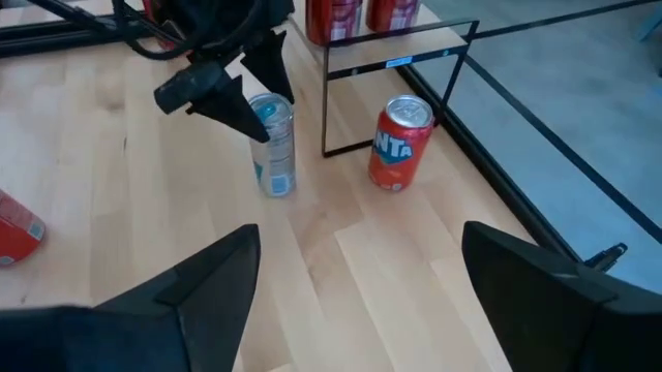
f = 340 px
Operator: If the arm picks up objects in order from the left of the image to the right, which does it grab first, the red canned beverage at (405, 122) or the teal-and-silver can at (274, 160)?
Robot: the teal-and-silver can
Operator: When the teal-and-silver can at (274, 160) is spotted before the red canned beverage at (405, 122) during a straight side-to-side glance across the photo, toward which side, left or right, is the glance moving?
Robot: right
